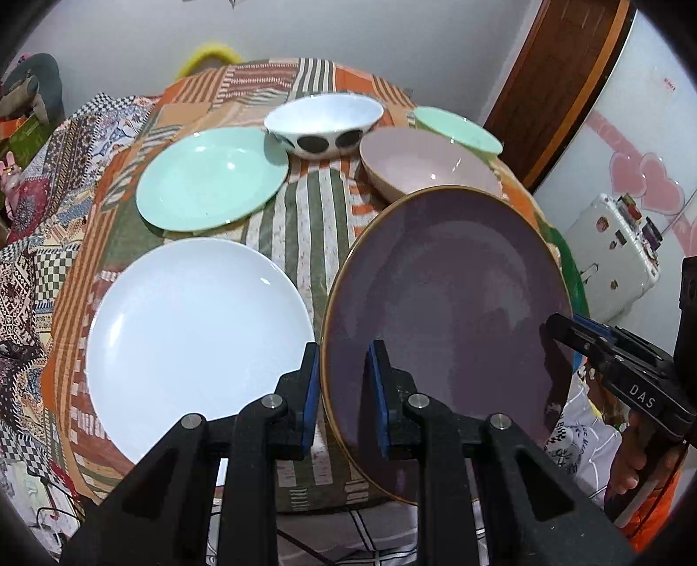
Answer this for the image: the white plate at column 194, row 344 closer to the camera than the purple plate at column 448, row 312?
no
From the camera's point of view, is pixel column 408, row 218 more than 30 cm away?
no
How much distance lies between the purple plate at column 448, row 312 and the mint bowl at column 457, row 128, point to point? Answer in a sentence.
Taking depth into account, the purple plate at column 448, row 312 and the mint bowl at column 457, row 128 are 37.1 cm apart.
